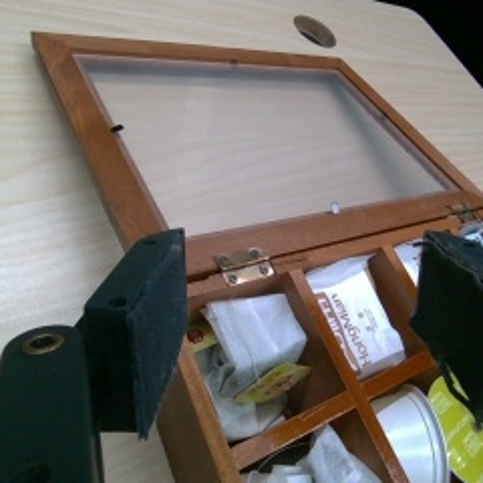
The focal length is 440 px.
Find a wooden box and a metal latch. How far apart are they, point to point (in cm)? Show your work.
Wooden box: at (250, 149), depth: about 30.6 cm
Metal latch: at (244, 266), depth: about 18.9 cm
Difference in the image plane: about 7.5 cm
Depth difference = 30.6 - 18.9 = 11.7 cm
Straight-line distance = sqrt(difference in the image plane^2 + depth difference^2) = sqrt(7.5^2 + 11.7^2) = 13.9 cm
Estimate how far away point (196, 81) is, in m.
0.320
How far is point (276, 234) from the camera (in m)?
0.210
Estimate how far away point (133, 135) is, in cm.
26.7
